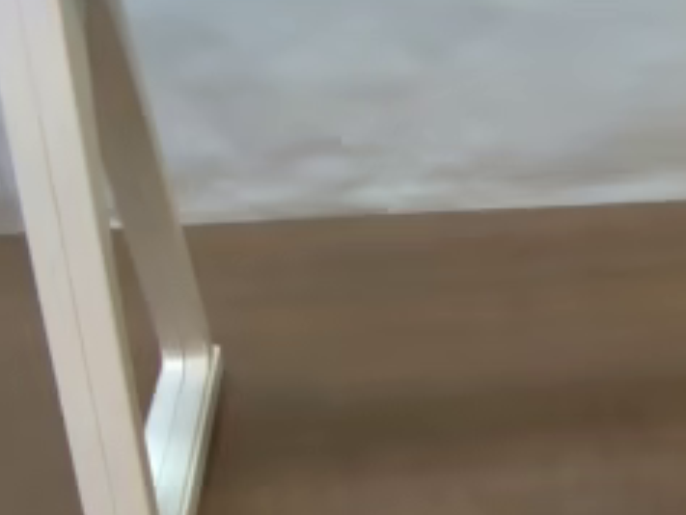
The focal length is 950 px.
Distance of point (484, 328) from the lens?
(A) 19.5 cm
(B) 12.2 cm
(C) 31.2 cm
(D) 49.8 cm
D

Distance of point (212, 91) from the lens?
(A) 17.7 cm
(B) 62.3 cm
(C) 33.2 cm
B

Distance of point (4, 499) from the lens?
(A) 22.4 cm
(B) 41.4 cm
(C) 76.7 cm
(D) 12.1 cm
B

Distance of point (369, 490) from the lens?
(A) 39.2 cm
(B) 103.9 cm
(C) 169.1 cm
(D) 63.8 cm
A

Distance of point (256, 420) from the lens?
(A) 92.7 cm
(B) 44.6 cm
B

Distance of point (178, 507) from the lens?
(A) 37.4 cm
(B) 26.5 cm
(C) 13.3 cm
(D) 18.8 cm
A

